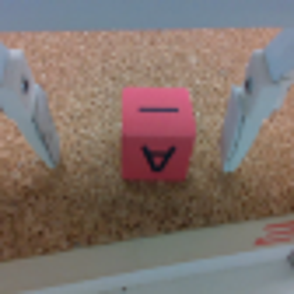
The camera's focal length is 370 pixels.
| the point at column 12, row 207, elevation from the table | 0 in. |
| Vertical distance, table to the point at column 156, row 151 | 1 in. |
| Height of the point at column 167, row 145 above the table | 1 in. |
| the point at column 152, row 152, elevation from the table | 1 in. |
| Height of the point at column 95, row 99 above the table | 0 in. |
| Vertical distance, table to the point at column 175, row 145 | 1 in. |
